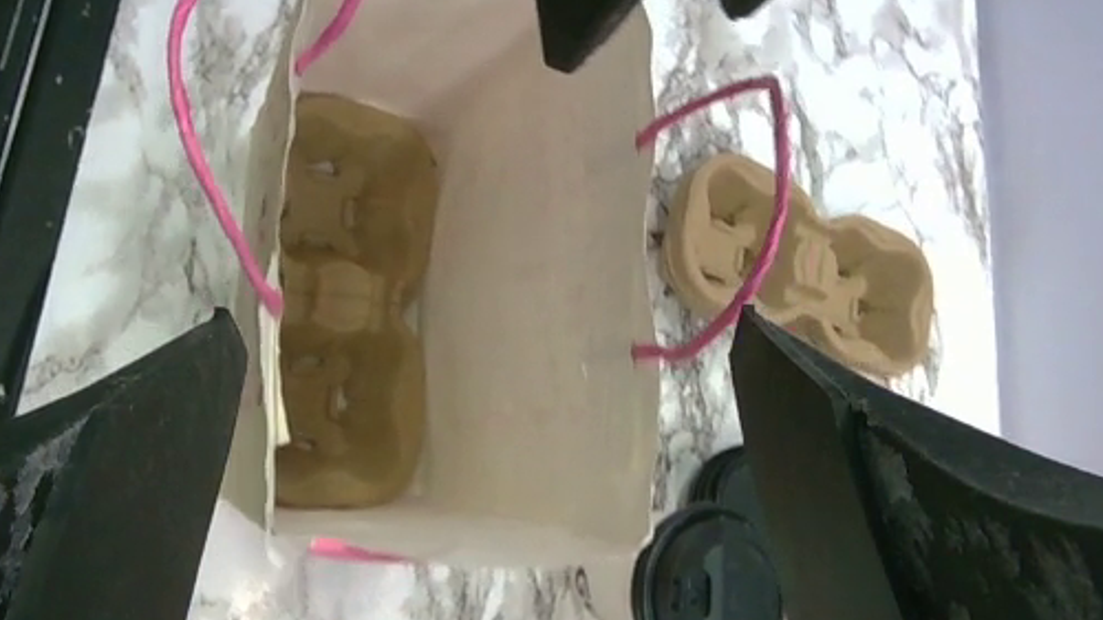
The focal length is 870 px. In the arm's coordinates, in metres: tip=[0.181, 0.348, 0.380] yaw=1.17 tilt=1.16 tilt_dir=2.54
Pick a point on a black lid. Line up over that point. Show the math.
Black lid: at (707, 605)
Spot straight below the gripper: (231, 415)
Error right in the picture: about 0.224 m
Error up in the picture: about -0.098 m
Picture right, in the arm's axes = (cos(yaw), sin(yaw)) = (cos(1.17), sin(1.17)) = (0.390, 0.921)
Picture up, in the arm's axes = (-sin(yaw), cos(yaw)) = (-0.921, 0.390)
Move = error right * picture right + error up * picture up = 0.224 * (0.390, 0.921) + (-0.098) * (-0.921, 0.390) = (0.178, 0.168) m
New position = tip + move = (0.181, 0.348) + (0.178, 0.168) = (0.359, 0.516) m
Length of the move = sqrt(0.178^2 + 0.168^2) = 0.245 m
Lined up to begin with (within 0.02 m)? 0.245 >= 0.02, so no
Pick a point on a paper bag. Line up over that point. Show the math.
Paper bag: at (537, 296)
Spot straight below the gripper: (231, 415)
Error right in the picture: about 0.103 m
Error up in the picture: about 0.045 m
Picture right, in the arm's axes = (cos(yaw), sin(yaw)) = (cos(1.17), sin(1.17)) = (0.390, 0.921)
Picture up, in the arm's axes = (-sin(yaw), cos(yaw)) = (-0.921, 0.390)
Move = error right * picture right + error up * picture up = 0.103 * (0.390, 0.921) + 0.045 * (-0.921, 0.390) = (-0.001, 0.112) m
New position = tip + move = (0.181, 0.348) + (-0.001, 0.112) = (0.180, 0.460) m
Length of the move = sqrt((-0.001)^2 + 0.112^2) = 0.112 m
Lined up to begin with (within 0.02 m)? 0.112 >= 0.02, so no
